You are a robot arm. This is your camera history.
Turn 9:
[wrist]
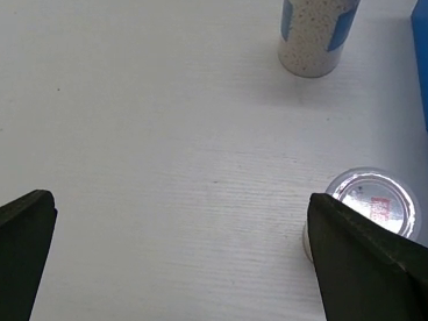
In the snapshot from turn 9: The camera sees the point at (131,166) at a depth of 409 mm.
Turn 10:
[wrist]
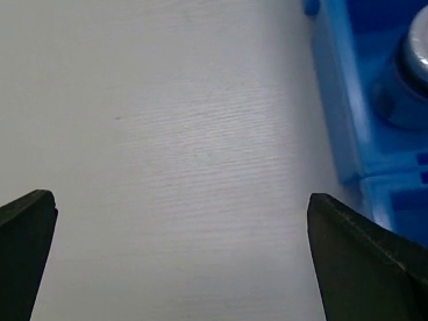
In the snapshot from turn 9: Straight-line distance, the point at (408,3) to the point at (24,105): 392 mm.
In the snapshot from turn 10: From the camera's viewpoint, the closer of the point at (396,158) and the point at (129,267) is the point at (396,158).
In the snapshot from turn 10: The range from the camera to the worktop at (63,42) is 408 mm.
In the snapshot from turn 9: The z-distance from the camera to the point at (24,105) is 438 mm.
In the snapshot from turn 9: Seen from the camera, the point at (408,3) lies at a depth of 454 mm.
